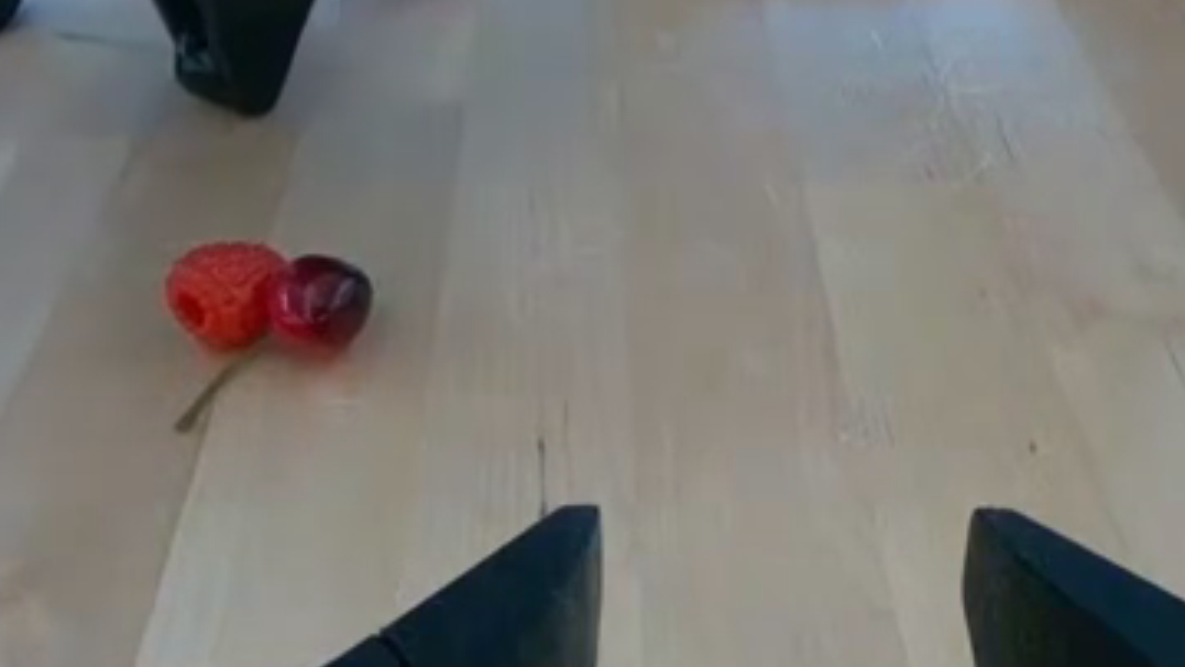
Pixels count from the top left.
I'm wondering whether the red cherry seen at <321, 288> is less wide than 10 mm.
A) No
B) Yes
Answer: A)
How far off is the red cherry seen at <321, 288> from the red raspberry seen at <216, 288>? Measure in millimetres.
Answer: 24 mm.
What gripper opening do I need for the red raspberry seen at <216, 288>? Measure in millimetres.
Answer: 23 mm.
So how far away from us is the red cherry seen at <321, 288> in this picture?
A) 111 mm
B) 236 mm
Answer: B)
